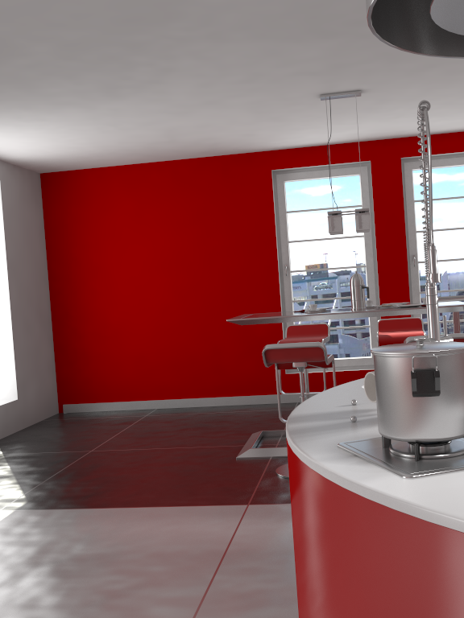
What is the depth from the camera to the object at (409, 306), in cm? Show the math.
Edge pixels: (396, 305), (425, 305)
Real size across the line of sight ≈ 20.6 cm
Size in pixels = 425 − 396 = 29 px
Focal length ≈ 710 px
Depth = focal length × real size / size in pixels = 710 × 20.6 / 29 = 504.3 cm
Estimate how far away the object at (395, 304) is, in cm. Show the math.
Edge pixels: (381, 304), (409, 303)
Real size across the line of sight ≈ 21.4 cm
Size in pixels = √((409 − 381)² + (304 − 303)²) = 28 px
Depth = focal length × real size / size in pixels = 710 × 21.4 / 28 = 542.6 cm
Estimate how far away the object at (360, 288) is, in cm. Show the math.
Edge pixels: (357, 270), (360, 310)
Real size across the line of sight ≈ 29.6 cm
Size in pixels = √((360 − 357)² + (310 − 270)²) = 40 px
Depth = focal length × real size / size in pixels = 710 × 29.6 / 40 = 525.4 cm
